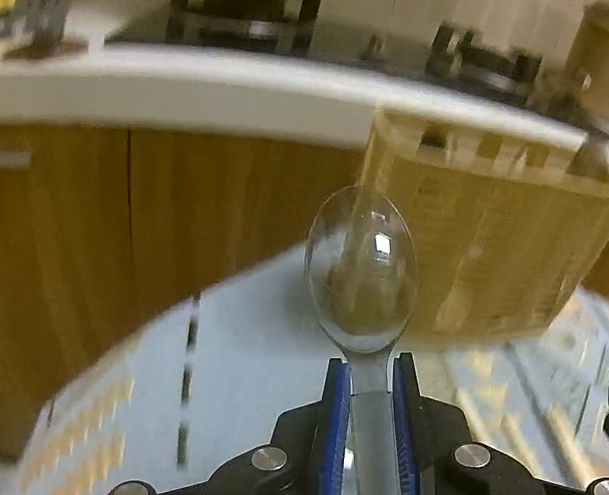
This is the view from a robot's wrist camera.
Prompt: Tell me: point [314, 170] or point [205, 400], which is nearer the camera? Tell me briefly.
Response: The nearer one is point [205, 400].

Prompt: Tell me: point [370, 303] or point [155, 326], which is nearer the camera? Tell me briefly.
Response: The nearer one is point [370, 303].

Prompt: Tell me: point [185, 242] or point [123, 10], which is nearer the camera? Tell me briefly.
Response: The nearer one is point [185, 242].

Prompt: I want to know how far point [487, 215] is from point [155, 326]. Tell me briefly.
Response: roughly 221 mm

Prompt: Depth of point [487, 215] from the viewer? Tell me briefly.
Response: Looks like 240 mm.

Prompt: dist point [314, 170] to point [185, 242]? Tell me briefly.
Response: Around 159 mm.

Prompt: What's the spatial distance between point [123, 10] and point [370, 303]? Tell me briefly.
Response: Just about 726 mm.

